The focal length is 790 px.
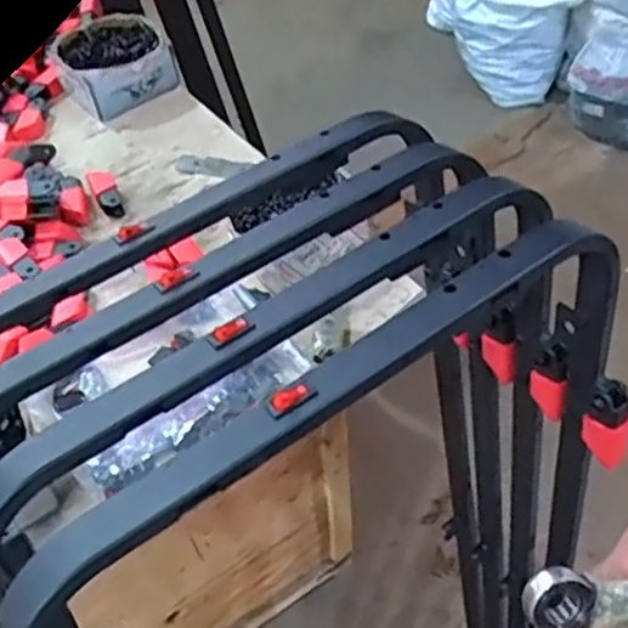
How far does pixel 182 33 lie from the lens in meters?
1.513

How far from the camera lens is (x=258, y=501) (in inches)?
45.12

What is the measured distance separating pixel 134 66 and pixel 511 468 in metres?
0.795

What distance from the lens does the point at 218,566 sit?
113.6 centimetres

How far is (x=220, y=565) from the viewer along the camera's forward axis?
44.73 inches

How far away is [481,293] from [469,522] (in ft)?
1.979

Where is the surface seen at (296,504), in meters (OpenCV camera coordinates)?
(-0.026, 0.296, 1.230)

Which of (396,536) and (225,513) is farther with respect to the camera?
(396,536)

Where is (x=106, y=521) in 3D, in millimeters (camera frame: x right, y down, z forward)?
(-114, 114, 438)

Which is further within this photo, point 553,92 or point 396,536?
point 553,92

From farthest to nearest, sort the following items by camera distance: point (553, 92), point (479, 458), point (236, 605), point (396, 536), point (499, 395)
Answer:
point (553, 92) → point (396, 536) → point (236, 605) → point (479, 458) → point (499, 395)

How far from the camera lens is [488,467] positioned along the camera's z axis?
92.1 cm

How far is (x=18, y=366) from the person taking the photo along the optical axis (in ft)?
1.698

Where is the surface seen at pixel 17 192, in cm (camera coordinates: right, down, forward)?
(-38.4, -15.7, 102.7)

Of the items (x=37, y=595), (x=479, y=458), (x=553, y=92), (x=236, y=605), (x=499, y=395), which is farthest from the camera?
(x=553, y=92)

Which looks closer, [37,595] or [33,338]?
[37,595]

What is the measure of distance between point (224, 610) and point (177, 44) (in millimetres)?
1030

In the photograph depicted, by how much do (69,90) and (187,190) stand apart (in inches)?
11.79

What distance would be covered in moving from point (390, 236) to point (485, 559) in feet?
2.049

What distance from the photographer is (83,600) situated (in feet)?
3.326

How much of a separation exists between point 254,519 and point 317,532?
8.10 inches

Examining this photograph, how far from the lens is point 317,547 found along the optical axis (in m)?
1.341

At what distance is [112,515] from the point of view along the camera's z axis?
0.440 metres
